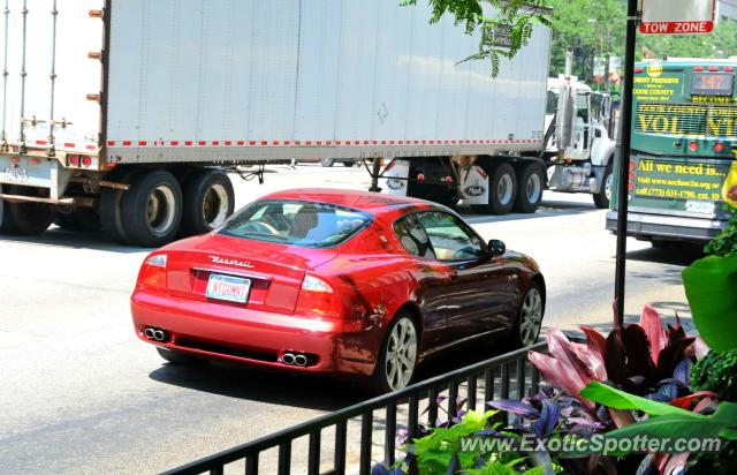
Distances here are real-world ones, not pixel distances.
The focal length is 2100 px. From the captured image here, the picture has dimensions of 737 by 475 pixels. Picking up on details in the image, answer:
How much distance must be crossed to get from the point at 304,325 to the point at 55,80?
595 inches

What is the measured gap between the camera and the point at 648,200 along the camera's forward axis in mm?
31267

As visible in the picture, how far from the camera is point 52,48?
2809 centimetres

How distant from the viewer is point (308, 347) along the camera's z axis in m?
13.6

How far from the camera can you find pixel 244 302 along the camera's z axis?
1396 centimetres

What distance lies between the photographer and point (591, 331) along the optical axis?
8.56 m

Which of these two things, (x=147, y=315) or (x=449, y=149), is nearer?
(x=147, y=315)

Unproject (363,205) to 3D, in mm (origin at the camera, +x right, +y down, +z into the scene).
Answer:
(-39, -236, 15661)

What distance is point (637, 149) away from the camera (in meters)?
31.3

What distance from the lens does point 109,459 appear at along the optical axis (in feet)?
38.3

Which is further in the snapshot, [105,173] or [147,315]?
[105,173]

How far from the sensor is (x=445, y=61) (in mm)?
42297

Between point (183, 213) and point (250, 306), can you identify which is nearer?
point (250, 306)

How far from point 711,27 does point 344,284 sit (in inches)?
133

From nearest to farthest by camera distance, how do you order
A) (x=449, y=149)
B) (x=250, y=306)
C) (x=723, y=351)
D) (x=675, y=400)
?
(x=723, y=351) < (x=675, y=400) < (x=250, y=306) < (x=449, y=149)

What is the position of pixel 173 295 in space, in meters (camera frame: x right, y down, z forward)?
(-1.34, 0.40, 14.44)

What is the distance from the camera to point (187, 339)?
14425 millimetres

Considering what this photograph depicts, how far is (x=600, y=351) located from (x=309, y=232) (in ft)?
22.3

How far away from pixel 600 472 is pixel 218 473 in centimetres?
186

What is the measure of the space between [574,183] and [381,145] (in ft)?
40.0

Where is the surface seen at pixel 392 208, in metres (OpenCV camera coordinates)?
(0.18, -0.22, 15.89)

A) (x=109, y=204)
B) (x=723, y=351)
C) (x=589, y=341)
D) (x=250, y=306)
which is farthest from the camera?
(x=109, y=204)

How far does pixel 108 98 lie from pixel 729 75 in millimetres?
8641
